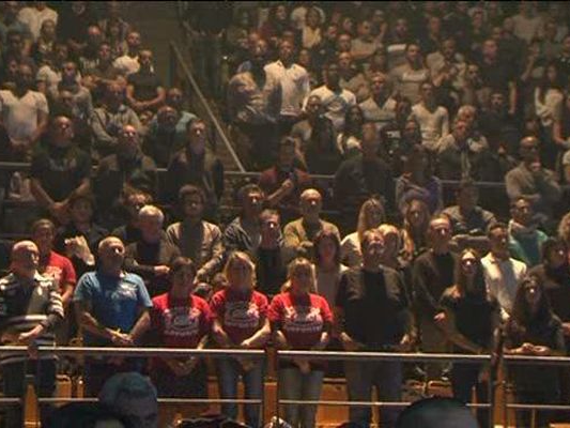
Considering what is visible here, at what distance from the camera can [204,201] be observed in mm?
17252

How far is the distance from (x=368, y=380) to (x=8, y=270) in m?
3.55

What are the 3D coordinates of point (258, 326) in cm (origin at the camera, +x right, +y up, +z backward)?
(-19, -81, -1432)

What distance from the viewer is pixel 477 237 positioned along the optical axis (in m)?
17.8

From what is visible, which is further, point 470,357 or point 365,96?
point 365,96

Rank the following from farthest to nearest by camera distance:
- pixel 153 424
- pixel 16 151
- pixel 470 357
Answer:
pixel 16 151 > pixel 470 357 > pixel 153 424

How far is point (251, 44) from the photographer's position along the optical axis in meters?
22.0

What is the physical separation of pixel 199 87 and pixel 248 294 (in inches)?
357

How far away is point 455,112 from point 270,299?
279 inches

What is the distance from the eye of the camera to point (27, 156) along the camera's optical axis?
1876 centimetres

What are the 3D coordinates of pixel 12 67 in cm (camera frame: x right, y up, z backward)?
(-275, 147, -2016)

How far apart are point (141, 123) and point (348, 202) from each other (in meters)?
2.48

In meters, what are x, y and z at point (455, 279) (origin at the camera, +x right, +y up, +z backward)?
(1.33, -0.51, -15.61)

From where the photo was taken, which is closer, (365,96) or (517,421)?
(517,421)

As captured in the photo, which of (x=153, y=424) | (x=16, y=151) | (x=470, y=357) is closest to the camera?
(x=153, y=424)

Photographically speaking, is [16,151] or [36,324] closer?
[36,324]

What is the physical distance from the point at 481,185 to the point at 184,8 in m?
7.39

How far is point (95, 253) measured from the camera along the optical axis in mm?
15840

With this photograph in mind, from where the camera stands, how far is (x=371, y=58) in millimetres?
23513

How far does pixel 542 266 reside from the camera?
623 inches

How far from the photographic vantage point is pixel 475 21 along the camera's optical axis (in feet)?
82.5

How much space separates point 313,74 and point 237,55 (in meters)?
1.02

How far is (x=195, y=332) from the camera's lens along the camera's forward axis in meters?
14.2
